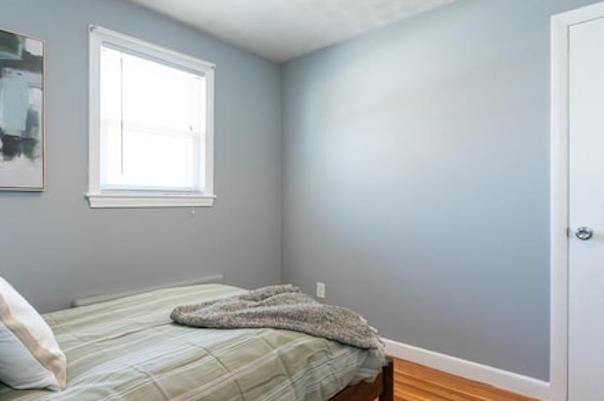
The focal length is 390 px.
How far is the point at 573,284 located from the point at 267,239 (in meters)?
2.19

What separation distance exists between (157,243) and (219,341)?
1.47m

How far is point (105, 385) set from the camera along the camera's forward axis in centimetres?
103

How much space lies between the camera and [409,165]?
2.95 meters

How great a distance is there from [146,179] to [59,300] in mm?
991

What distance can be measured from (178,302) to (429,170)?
1905 millimetres

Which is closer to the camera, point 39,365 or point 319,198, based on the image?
point 39,365

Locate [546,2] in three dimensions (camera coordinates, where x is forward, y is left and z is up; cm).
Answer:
(248, -136, 111)

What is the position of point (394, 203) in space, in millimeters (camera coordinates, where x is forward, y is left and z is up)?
(3009, -666, -37)

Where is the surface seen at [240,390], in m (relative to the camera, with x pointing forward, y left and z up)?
(1.19, 0.20, -0.61)

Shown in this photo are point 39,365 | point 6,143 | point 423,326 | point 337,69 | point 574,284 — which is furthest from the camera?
point 337,69

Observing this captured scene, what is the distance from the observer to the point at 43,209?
2.09m

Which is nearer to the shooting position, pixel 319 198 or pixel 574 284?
pixel 574 284

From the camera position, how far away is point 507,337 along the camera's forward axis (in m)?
2.51

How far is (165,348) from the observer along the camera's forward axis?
4.39ft

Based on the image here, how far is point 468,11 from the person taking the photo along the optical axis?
2750mm

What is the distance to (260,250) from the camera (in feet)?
11.4

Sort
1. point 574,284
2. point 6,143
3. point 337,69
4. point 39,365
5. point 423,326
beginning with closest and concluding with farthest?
point 39,365 < point 6,143 < point 574,284 < point 423,326 < point 337,69

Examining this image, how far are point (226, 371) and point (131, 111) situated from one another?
2054 mm

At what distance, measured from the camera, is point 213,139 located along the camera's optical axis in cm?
308

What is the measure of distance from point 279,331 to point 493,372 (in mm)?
1702

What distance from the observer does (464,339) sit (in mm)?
2663

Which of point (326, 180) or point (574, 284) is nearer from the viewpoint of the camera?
point (574, 284)
